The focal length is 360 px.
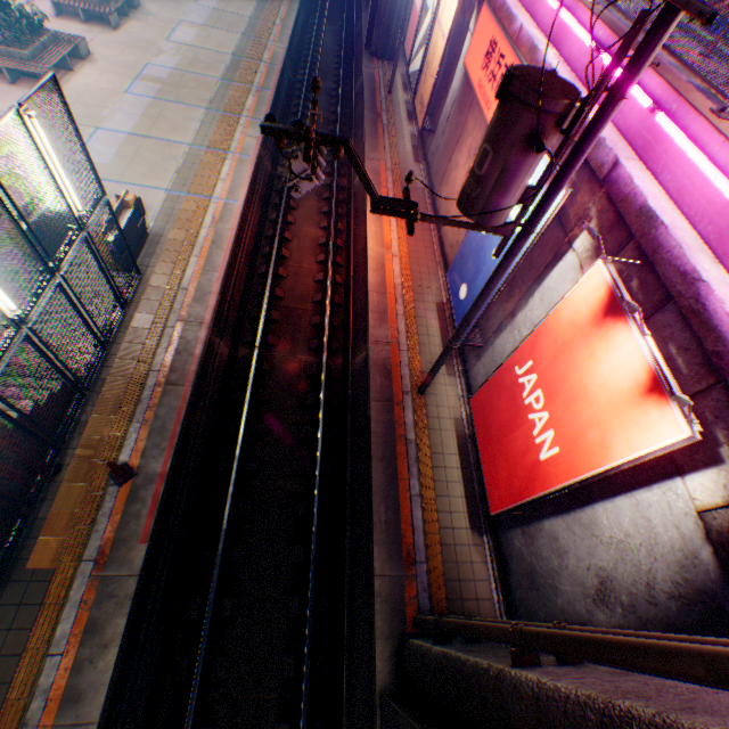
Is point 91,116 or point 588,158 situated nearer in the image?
point 588,158

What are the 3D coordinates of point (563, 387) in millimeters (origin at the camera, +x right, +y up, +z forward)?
(3040, -357, 5574)

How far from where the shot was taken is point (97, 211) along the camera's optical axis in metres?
8.03

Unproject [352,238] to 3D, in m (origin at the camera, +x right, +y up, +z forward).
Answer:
(-0.48, 5.03, 14.58)

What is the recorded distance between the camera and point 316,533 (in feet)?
28.0

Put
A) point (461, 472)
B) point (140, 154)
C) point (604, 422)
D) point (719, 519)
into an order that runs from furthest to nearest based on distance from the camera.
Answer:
point (140, 154), point (461, 472), point (604, 422), point (719, 519)

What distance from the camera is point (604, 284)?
4980 millimetres

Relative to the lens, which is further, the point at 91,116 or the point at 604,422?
the point at 91,116

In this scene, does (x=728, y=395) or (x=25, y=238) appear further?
(x=25, y=238)

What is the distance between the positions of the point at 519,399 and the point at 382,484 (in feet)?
12.4

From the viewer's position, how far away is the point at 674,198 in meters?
5.14

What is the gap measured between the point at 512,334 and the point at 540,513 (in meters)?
3.79

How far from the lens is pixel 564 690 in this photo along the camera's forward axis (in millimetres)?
3064

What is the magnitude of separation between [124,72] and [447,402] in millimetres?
20032

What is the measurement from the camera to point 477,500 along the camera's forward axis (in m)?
8.78

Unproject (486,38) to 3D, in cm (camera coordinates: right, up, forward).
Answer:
(365, 974, 1088)

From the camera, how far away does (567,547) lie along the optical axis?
610cm

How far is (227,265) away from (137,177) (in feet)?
16.8

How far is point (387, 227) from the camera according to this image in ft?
45.4

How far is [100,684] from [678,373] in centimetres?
977

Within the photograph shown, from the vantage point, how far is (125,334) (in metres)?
9.39

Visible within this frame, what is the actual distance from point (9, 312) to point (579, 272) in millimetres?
9535

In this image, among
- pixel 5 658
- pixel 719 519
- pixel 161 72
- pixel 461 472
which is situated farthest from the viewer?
pixel 161 72
